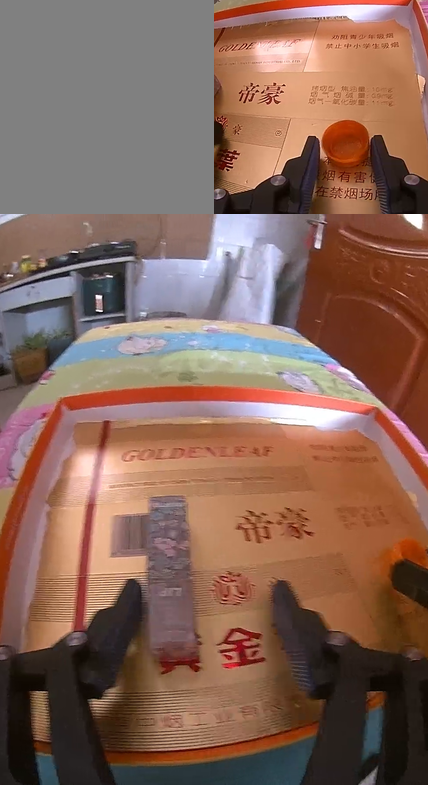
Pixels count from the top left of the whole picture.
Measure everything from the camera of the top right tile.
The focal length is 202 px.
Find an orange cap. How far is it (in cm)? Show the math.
Location: (346, 145)
Edge pixels: (345, 119), (345, 168)
Size in pixels = 168 - 119 = 49 px
True size ≈ 3.0 cm
Distance = focal length * true size / size in pixels = 202 * 3.0 / 49 = 12.4 cm
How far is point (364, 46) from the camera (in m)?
0.20
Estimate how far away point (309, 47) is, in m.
0.20
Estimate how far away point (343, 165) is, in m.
0.12
